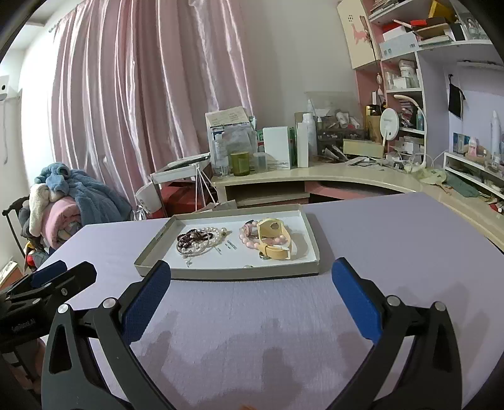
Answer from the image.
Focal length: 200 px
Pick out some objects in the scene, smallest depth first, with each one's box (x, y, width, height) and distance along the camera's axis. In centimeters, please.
white shallow box: [135, 205, 185, 76]; 30.9 cm
yellow wristwatch: [257, 218, 34, 42]; 33.7 cm
pink bead bracelet: [239, 220, 47, 29]; 36.3 cm
round white mirror: [380, 108, 19, 33]; 72.6 cm
white box: [297, 123, 12, 45]; 77.5 cm
green glass candle: [231, 151, 19, 25]; 78.4 cm
white bottle: [213, 134, 17, 42]; 78.6 cm
white box: [263, 126, 28, 44]; 79.1 cm
white bottle: [302, 113, 15, 44]; 91.6 cm

